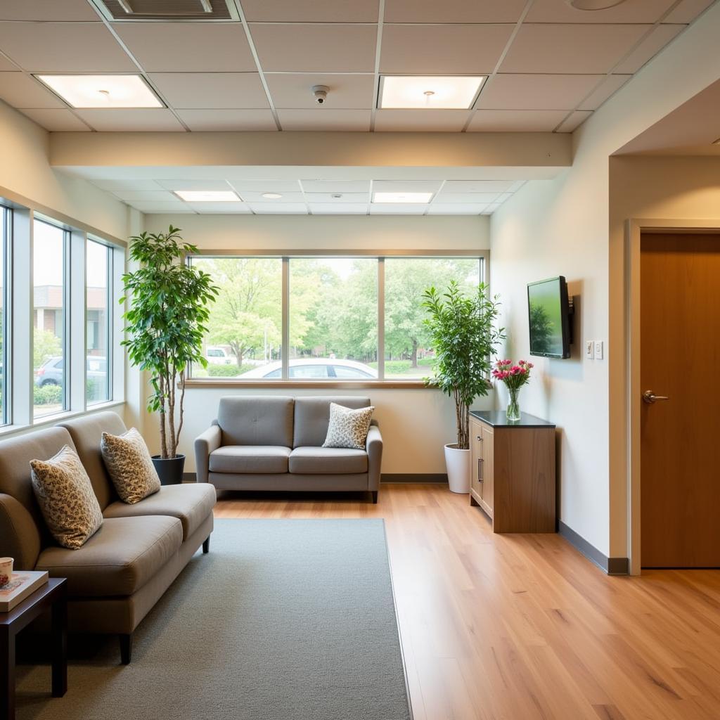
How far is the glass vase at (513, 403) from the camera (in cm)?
443.0
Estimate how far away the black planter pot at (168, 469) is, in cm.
489.8
